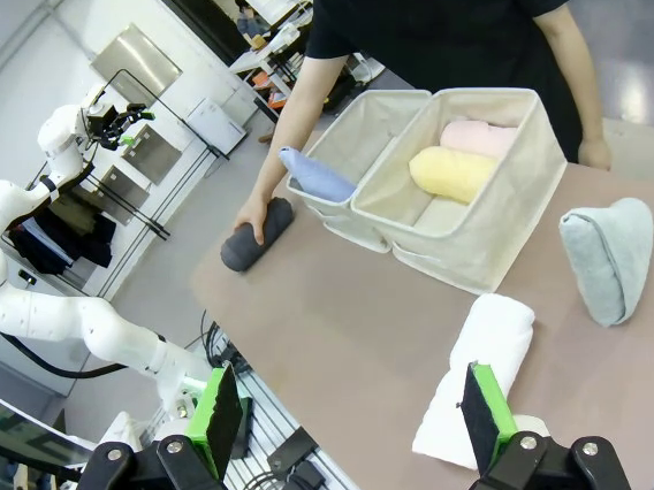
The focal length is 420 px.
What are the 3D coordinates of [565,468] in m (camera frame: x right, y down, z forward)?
(0.058, 0.055, 0.080)

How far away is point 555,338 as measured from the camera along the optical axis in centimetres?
46.6

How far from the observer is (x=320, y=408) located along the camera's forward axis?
63.7 centimetres

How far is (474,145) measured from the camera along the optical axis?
652mm

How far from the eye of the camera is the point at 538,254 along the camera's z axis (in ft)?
1.804

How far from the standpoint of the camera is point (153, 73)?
3.769m

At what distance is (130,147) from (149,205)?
2.125 feet

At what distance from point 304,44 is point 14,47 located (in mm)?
2912

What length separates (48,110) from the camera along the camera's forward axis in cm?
332.7

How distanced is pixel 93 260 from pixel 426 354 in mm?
4075

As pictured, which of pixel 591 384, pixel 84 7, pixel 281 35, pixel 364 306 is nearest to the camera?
pixel 591 384

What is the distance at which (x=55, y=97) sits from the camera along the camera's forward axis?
3.329 meters

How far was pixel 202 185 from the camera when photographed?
430.1 cm

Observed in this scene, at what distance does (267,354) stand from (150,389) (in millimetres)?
2432

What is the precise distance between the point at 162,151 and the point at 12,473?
339.7cm

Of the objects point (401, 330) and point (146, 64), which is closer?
point (401, 330)

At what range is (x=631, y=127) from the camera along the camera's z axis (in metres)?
1.489

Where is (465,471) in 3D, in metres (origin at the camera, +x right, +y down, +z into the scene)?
(0.169, 0.277, 0.441)

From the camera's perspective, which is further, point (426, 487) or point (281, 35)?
point (281, 35)

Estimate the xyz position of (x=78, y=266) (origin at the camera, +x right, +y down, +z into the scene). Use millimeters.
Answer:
(-2562, 195, 3794)

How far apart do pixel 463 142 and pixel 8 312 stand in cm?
95.5

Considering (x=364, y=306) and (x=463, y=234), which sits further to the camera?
(x=364, y=306)

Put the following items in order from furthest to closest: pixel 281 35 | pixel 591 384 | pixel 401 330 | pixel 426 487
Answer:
1. pixel 281 35
2. pixel 401 330
3. pixel 426 487
4. pixel 591 384
